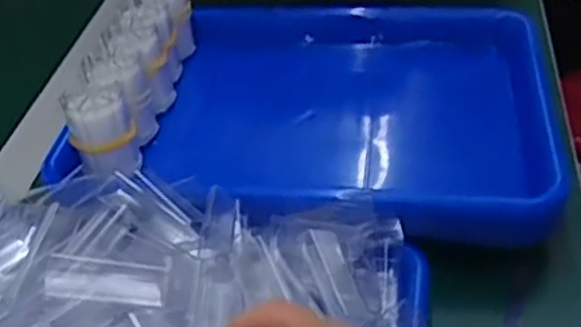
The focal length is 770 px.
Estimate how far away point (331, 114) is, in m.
0.529
